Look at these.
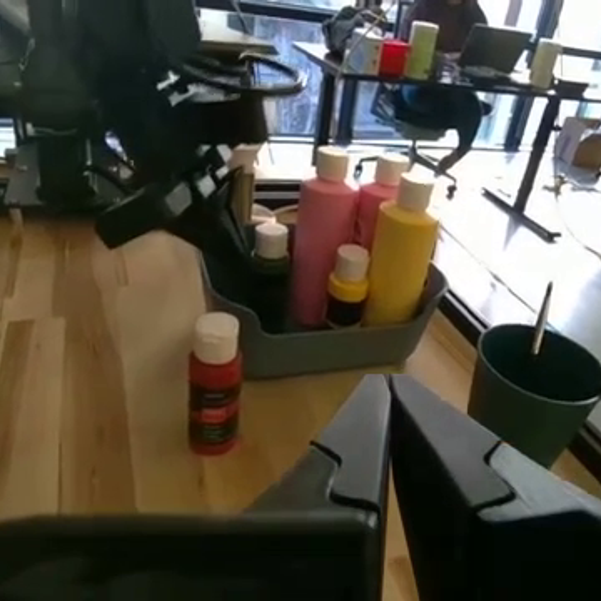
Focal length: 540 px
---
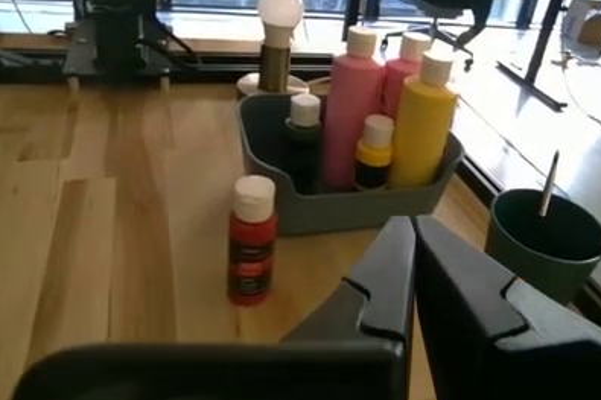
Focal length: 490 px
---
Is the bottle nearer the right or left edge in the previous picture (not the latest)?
Right.
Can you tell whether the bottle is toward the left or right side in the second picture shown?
Right.
